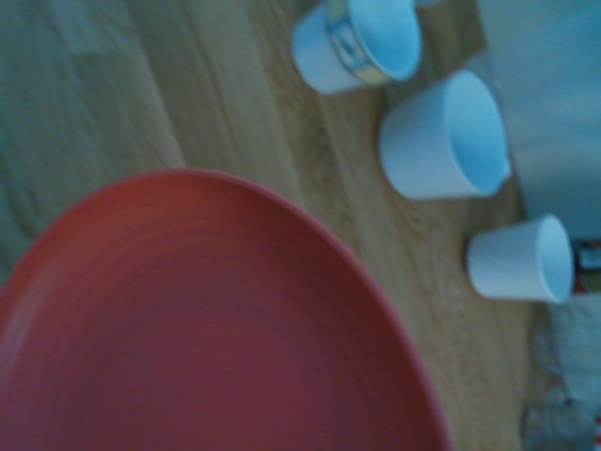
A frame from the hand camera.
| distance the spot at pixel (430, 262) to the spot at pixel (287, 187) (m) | 0.200 |
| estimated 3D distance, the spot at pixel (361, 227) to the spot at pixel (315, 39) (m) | 0.163 |
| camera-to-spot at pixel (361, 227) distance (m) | 0.501 |
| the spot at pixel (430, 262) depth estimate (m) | 0.571 |
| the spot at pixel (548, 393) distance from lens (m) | 0.723 |
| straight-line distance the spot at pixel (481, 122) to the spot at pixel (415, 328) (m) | 0.204 |
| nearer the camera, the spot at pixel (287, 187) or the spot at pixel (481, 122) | spot at pixel (287, 187) |
